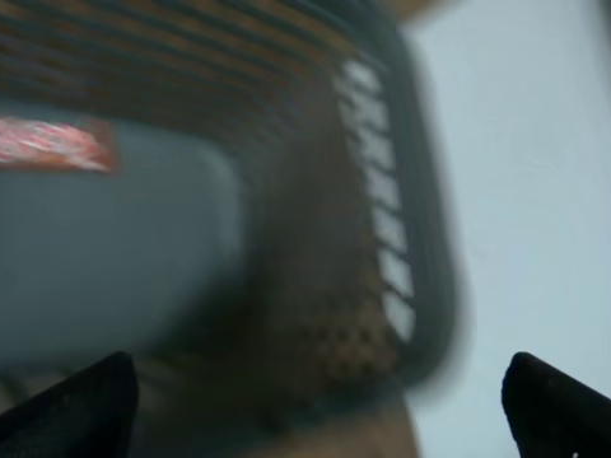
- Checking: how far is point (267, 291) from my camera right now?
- about 17.8 inches
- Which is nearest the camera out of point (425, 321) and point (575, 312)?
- point (425, 321)
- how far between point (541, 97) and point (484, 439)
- about 18.0 inches
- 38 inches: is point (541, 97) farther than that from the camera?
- no
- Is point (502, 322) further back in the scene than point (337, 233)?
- yes
